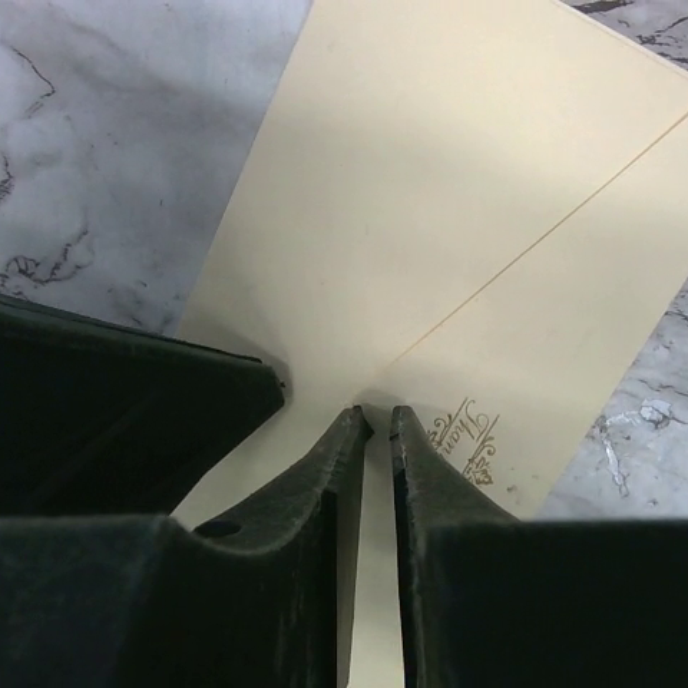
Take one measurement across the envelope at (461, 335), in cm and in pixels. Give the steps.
Actual size ~ 11.0 cm
Endpoints: (236, 191), (592, 420)
Apparent size = sqrt((592 - 236)**2 + (420 - 191)**2) = 423 px
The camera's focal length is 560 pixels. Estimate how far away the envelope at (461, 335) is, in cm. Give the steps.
Depth = focal length * actual size / apparent size = 560 * 11.0 / 423 = 14.6 cm
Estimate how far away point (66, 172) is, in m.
0.145
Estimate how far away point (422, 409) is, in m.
0.152
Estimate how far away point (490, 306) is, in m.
0.144
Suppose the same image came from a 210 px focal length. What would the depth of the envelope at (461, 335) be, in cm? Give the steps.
Depth = focal length * actual size / apparent size = 210 * 11.0 / 423 = 5.5 cm
